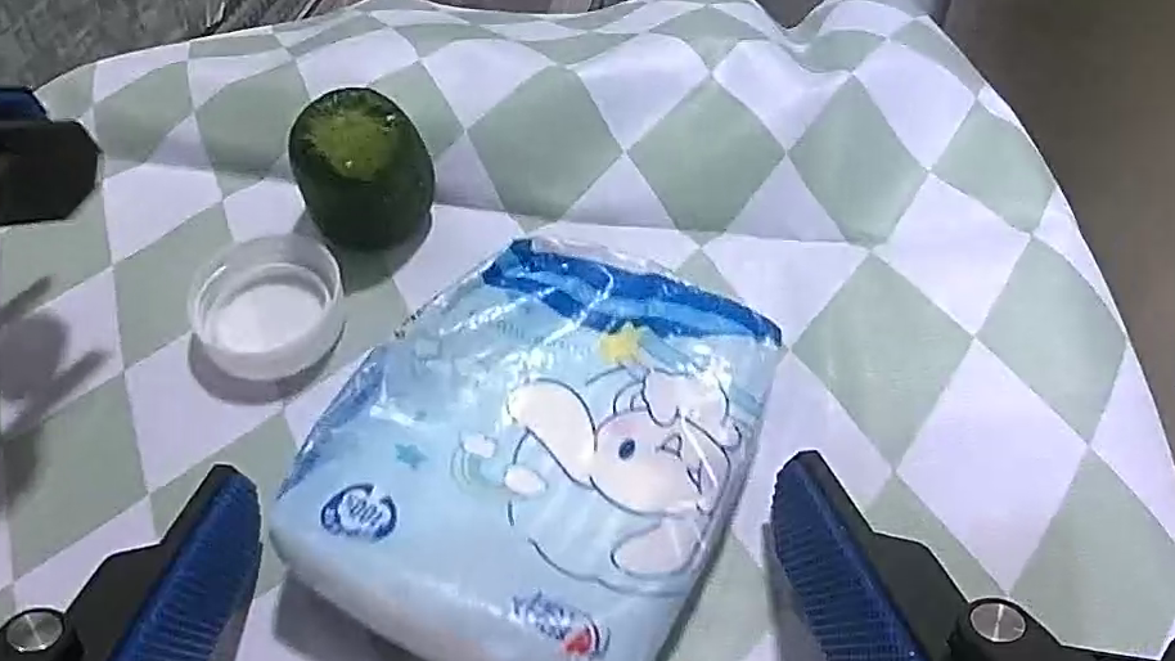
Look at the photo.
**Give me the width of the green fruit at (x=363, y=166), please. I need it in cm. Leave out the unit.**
2.7

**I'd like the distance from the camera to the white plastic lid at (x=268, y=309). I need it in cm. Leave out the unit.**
15.4

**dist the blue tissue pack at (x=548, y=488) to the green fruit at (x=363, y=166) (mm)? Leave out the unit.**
75

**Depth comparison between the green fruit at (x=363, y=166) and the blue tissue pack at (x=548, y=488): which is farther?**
green fruit

